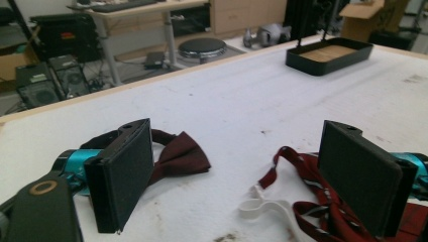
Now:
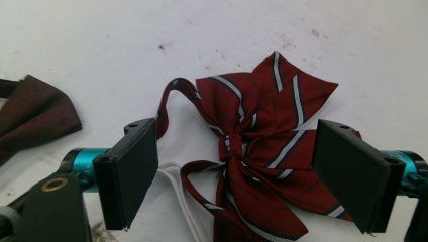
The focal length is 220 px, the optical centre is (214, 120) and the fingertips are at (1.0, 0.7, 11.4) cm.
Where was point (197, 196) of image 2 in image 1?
[308, 223]
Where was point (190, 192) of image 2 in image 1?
[302, 220]
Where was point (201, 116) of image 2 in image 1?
[299, 177]
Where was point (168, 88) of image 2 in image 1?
[280, 150]
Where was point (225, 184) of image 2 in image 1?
[329, 224]
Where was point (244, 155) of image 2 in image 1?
[341, 206]
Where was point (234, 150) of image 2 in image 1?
[333, 199]
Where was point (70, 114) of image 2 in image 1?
[204, 159]
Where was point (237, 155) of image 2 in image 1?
[336, 203]
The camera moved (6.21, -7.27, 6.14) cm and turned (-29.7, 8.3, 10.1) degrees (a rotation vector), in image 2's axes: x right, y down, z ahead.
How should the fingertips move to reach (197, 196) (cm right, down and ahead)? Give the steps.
Match in image 1: (308, 223)
Lens distortion: small
With the camera's turn undone = (308, 223) rotated by (29.7, -8.3, -10.1) degrees = (271, 88)
Disparity in y = 88 - 196 = -108 px
Pixels from centre = 88 - 120 = -32 px
Depth = (focal length * move down - pixels from centre * move ahead) / disparity = (220 * (-7.27) - (-32) * 6.14) / (-108) = (-1599.4 - (-196.48)) / (-108) = -1402.92 / (-108) = 13.0 cm
Right of the camera = (x - centre x) * depth / focal length = (197 - 214) * 13.0 / 220 = -1.0 cm
Down from the camera = (y - centre y) * depth / focal length = (196 - 120) * 13.0 / 220 = 4.5 cm
From the fingertips = (right, down, depth) - fingertips = (-1.0, 4.5, 13.0) - (1.0, 0.7, 11.4) = (-2.0, 3.8, 1.6) cm
Would closing now pinch that exact spot? no
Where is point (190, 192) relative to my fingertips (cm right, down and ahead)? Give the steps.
Match in image 1: (302, 220)
Lens distortion: small
With the camera's turn undone = (302, 220) rotated by (29.7, -8.3, -10.1) degrees = (266, 86)
Disparity in y = 86 - 192 = -106 px
Pixels from centre = 86 - 120 = -34 px
Depth = (focal length * move down - pixels from centre * move ahead) / disparity = (220 * (-7.27) - (-34) * 6.14) / (-106) = (-1599.4 - (-208.76)) / (-106) = -1390.64 / (-106) = 13.1 cm
Right of the camera = (x - centre x) * depth / focal length = (190 - 214) * 13.1 / 220 = -1.4 cm
Down from the camera = (y - centre y) * depth / focal length = (192 - 120) * 13.1 / 220 = 4.3 cm
From the fingertips = (right, down, depth) - fingertips = (-1.4, 4.3, 13.1) - (1.0, 0.7, 11.4) = (-2.4, 3.6, 1.7) cm
Would closing now pinch that exact spot? no
